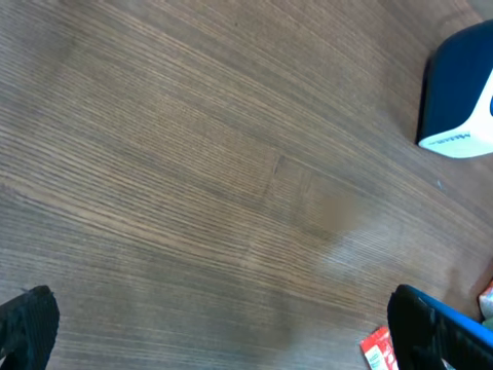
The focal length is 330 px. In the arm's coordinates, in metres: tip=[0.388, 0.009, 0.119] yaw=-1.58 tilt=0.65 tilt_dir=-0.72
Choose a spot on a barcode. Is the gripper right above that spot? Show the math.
Barcode: at (373, 355)
Spot straight below the gripper: (131, 242)
Offset right in the picture ≈ 0.231 m
Offset up in the picture ≈ -0.124 m
Picture right, in the arm's axes = (cos(yaw), sin(yaw)) = (cos(-1.58), sin(-1.58)) = (-0.009, -1.000)
Picture up, in the arm's axes = (-sin(yaw), cos(yaw)) = (1.000, -0.009)
Move = offset right * picture right + offset up * picture up = 0.231 * (-0.009, -1.000) + (-0.124) * (1.000, -0.009) = (-0.126, -0.230) m
Goal = tip + move = (0.388, 0.009) + (-0.126, -0.230) = (0.262, -0.221) m
Length of the move = sqrt((-0.126)^2 + (-0.230)^2) = 0.262 m
Lined up (within 0.02 m)? 0.262 >= 0.02, so no
